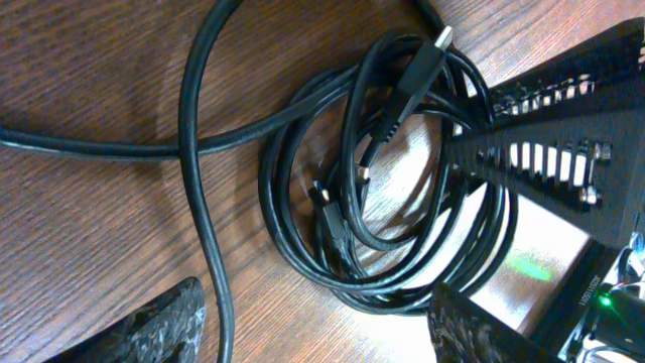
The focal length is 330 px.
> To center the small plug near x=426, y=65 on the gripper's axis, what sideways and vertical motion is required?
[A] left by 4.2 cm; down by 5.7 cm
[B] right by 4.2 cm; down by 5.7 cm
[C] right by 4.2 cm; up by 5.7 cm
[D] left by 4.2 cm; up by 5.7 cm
C
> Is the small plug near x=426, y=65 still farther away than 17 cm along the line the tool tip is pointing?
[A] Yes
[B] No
B
